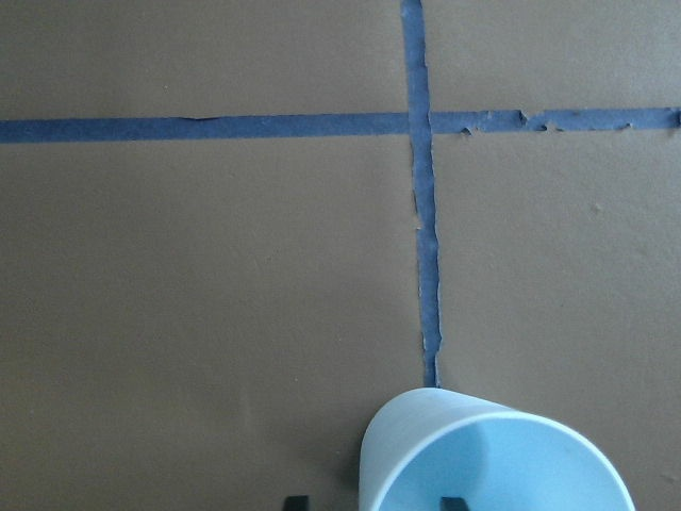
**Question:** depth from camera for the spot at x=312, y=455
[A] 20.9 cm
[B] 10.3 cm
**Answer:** [A]

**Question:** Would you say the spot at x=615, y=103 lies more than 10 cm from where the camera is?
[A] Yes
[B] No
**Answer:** [A]

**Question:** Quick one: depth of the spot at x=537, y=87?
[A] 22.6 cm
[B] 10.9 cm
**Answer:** [A]

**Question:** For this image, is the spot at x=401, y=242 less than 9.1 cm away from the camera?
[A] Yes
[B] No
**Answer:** [B]

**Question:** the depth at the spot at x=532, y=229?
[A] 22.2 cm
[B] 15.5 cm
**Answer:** [A]

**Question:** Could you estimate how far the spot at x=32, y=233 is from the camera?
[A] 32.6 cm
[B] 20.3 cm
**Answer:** [B]

